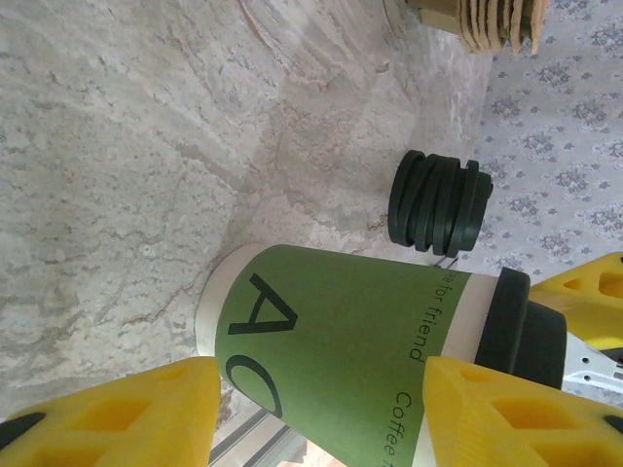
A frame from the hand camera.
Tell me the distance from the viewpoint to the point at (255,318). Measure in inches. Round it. 5 inches
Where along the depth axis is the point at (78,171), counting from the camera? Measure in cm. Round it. 10 centimeters
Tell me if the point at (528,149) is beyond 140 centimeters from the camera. no
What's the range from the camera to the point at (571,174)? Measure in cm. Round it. 66 centimeters
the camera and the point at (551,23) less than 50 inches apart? yes
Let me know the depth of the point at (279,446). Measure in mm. 249 millimeters
